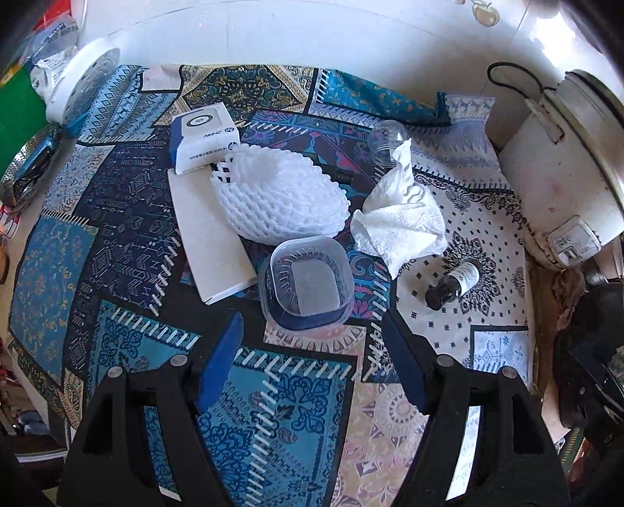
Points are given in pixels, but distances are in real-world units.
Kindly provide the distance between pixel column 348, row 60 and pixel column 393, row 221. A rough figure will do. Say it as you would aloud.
two hundred seventy-four millimetres
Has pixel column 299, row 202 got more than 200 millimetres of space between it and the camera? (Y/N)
N
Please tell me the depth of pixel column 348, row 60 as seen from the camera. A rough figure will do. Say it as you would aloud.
two hundred seventy-six millimetres
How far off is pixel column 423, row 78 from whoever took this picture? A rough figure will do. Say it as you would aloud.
two hundred seventy-four millimetres
